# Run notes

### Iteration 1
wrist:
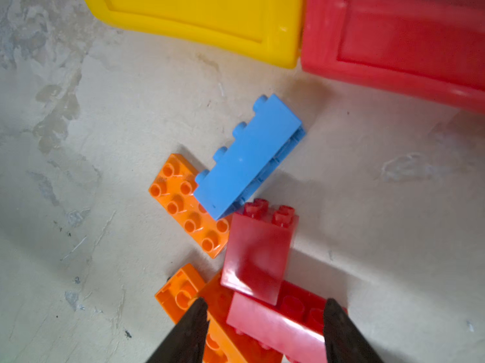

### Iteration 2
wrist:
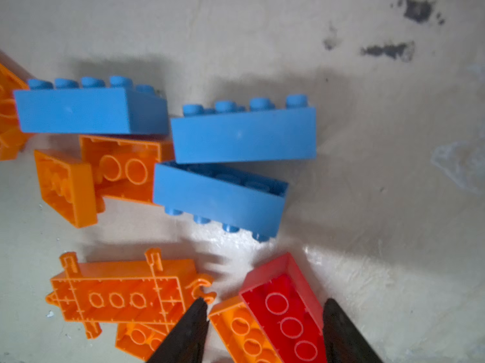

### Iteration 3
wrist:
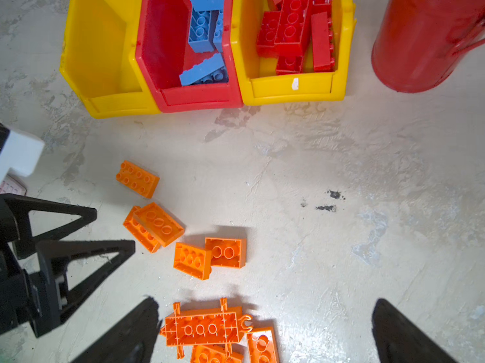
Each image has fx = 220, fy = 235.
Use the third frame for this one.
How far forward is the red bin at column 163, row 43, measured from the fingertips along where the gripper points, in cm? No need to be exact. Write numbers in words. twenty-eight centimetres
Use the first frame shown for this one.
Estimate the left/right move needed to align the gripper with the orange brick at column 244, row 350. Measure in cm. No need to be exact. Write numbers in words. one centimetre left
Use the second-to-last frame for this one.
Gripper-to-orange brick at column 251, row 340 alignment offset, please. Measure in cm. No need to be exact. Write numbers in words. one centimetre left and six centimetres down
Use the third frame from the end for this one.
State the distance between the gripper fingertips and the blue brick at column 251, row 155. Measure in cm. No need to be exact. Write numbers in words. seven centimetres
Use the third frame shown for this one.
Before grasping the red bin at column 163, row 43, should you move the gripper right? no
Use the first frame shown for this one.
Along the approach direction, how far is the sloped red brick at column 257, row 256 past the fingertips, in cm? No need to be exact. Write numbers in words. three centimetres
